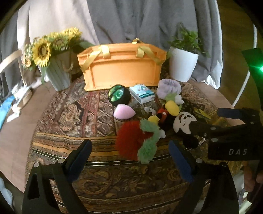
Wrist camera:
Query: between the white plant pot at (x=183, y=64) and the pink egg-shaped sponge at (x=124, y=112) which is further from camera
Reply in plain English.
Result: Depth comparison of the white plant pot at (x=183, y=64) and the pink egg-shaped sponge at (x=124, y=112): the farther is the white plant pot.
Query: If I'm looking through this camera, how far away is the lilac wristband at (x=169, y=87) (inches)? Reply in plain English.
Result: The distance between the lens and the lilac wristband at (x=169, y=87) is 11.2 inches.
Query: The tissue pack at (x=141, y=93) width (inches)? Reply in plain English.
Result: The tissue pack at (x=141, y=93) is approximately 2.8 inches in width.
Query: Estimate the distance from the camera to the sunflower pot at (x=57, y=74). Measure in inches. Reply in plain English.
Result: The distance between the lens and the sunflower pot at (x=57, y=74) is 12.1 inches.
Query: Planning a pinch grasp: is the pink egg-shaped sponge at (x=124, y=112) narrower than the 2.6 inches finger gap? Yes or no?
Result: yes
Query: Distance from the tissue pack at (x=141, y=93) to the sunflower pot at (x=57, y=74) (inches)? Reply in plain English.
Result: The estimated distance from the tissue pack at (x=141, y=93) to the sunflower pot at (x=57, y=74) is 13.5 inches.
